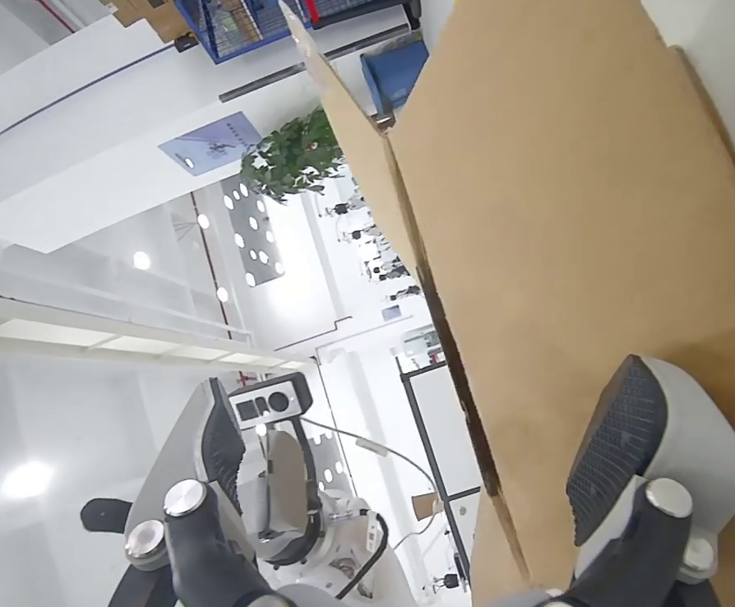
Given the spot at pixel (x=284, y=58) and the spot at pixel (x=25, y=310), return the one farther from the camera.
The spot at pixel (x=25, y=310) is the farther one.
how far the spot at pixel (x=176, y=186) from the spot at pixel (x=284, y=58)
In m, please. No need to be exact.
Straight line: 1.4 meters.
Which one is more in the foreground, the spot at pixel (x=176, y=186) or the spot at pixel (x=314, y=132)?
I'd say the spot at pixel (x=314, y=132).
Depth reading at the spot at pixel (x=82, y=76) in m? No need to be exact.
That's 3.2 meters.
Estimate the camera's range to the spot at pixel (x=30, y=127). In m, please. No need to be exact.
Somewhere near 3.3 meters.
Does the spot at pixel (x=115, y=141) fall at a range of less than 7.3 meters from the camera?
Yes
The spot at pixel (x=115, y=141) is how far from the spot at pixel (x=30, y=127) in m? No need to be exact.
About 0.8 meters, straight-line.
